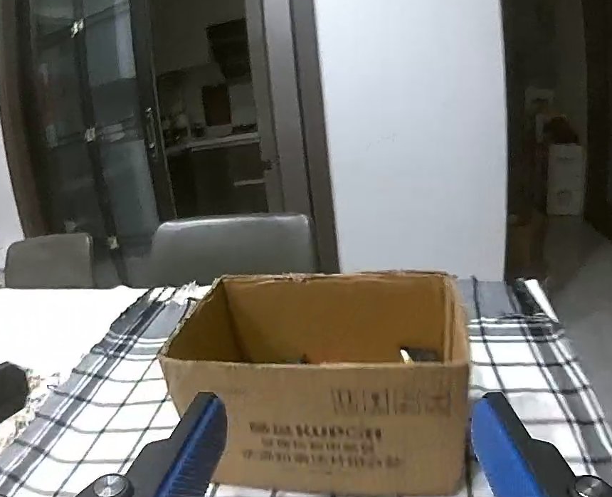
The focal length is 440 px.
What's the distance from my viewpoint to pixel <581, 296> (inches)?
75.3 in
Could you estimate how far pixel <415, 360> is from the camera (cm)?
42.5 cm
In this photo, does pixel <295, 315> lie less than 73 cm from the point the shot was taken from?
yes
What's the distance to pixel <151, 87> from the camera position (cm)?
158.5 cm
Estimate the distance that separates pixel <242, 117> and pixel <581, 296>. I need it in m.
3.063 m
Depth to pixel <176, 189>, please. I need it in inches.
141.1 in
